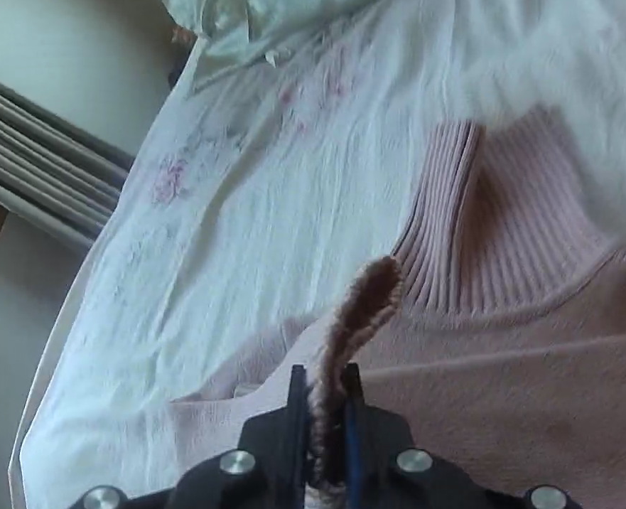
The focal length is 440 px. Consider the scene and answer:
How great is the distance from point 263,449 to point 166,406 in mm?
401

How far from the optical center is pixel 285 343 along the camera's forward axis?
1.215ft

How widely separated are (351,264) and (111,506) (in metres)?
0.325

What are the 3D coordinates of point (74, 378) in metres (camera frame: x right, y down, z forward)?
(-0.387, 0.197, 0.610)

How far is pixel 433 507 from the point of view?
2.73 inches

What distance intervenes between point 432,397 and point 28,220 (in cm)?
130.8

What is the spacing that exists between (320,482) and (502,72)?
1.207ft

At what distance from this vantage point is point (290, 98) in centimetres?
58.8

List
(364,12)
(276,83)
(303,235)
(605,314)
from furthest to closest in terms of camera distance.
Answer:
(276,83) > (364,12) > (303,235) > (605,314)

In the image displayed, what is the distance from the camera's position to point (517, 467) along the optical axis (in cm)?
21.5

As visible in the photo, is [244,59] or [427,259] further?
[244,59]

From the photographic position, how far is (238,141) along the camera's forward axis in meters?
0.670

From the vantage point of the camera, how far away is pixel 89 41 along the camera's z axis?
1.484 meters

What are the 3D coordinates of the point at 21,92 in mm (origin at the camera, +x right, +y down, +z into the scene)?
(-1011, -569, 1189)

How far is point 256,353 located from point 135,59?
1.751 meters

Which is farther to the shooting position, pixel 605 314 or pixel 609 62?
pixel 609 62

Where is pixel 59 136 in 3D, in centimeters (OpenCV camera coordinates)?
(-82.1, -38.8, 120.3)

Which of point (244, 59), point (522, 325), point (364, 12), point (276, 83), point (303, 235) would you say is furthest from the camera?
point (244, 59)

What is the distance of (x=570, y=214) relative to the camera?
25.2 cm

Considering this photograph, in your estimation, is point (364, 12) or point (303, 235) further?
point (364, 12)

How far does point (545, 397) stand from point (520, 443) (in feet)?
0.105

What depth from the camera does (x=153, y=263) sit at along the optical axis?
61.4 centimetres

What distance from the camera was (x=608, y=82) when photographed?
0.270m
